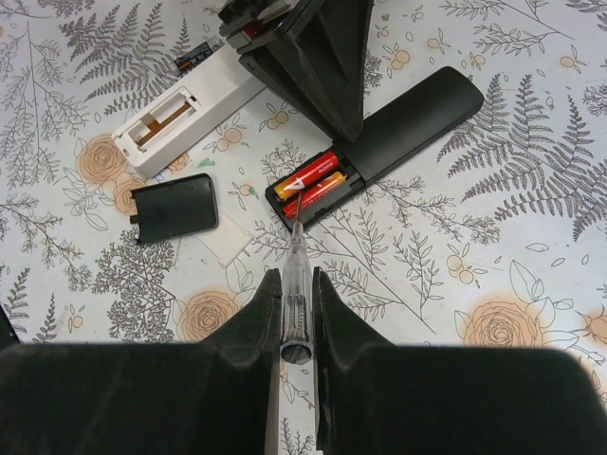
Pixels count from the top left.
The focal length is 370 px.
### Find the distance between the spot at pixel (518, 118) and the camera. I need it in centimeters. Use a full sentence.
The estimated depth of the spot at pixel (518, 118) from the camera is 24.1 centimeters.

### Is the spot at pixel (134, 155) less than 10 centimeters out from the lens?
no

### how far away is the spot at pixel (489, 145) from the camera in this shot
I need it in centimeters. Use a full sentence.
Measured from the camera, the spot at pixel (489, 145) is 23.9 centimeters away.

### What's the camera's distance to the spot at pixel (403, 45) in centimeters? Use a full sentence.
From the lens, the spot at pixel (403, 45) is about 26.5 centimeters away.

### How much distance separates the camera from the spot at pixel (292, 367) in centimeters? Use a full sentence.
Along the camera's viewing axis, the spot at pixel (292, 367) is 21.9 centimeters out.

